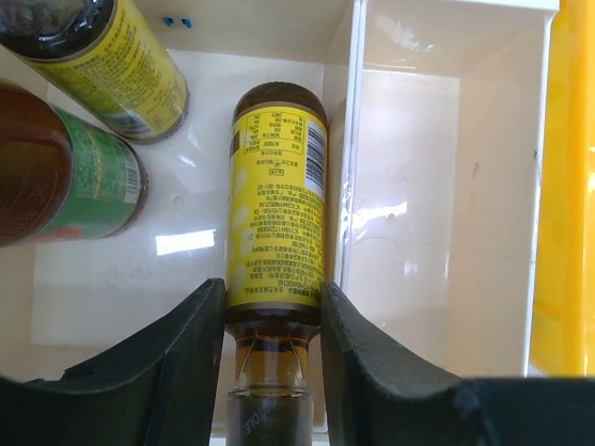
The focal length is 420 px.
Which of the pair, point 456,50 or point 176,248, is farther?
point 176,248

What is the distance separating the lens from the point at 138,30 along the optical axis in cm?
13.3

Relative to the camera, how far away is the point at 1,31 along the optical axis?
106 millimetres

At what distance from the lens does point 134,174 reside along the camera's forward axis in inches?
7.49

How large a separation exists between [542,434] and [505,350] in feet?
0.52

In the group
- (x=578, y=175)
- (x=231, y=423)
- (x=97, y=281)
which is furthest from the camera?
(x=97, y=281)

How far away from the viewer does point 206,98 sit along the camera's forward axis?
216mm

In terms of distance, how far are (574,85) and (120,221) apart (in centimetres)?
20.7

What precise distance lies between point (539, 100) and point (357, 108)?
71 millimetres

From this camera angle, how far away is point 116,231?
20.0cm

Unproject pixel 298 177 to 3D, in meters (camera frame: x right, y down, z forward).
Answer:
(0.000, -0.016, 0.149)

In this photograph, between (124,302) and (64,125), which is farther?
(124,302)

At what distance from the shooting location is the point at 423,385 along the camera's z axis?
6.2 centimetres

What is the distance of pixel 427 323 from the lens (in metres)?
0.23

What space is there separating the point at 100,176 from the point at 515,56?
176mm

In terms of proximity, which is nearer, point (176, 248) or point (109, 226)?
point (109, 226)

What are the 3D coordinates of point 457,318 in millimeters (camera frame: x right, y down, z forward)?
(83, 50, 216)

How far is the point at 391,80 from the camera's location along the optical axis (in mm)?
223

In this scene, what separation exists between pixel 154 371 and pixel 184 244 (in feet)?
0.49

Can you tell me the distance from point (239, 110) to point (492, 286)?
0.436 ft

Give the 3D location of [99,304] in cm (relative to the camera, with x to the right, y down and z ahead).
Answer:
(-10.3, 4.2, 21.5)

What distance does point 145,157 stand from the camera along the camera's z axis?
215 mm

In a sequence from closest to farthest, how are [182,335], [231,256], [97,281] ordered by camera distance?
[182,335] < [231,256] < [97,281]
